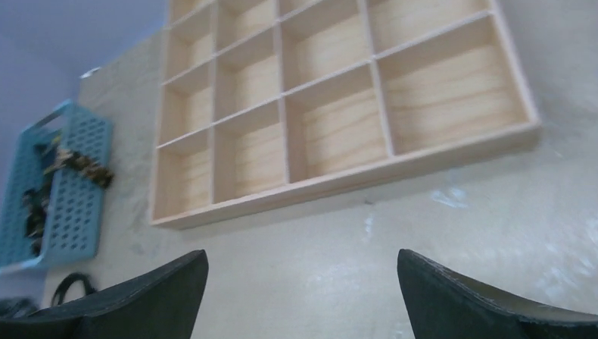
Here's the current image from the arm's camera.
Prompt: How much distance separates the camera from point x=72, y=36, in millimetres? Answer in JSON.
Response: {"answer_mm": 721}

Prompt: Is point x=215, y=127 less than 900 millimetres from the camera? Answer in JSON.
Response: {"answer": true}

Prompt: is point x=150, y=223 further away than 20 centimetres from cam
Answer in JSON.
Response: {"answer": true}

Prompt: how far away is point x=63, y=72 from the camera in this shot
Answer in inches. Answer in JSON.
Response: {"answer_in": 31.4}

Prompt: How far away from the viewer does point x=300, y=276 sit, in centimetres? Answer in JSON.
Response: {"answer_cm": 35.3}

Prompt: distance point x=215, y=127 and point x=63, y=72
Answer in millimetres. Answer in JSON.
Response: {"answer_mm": 621}

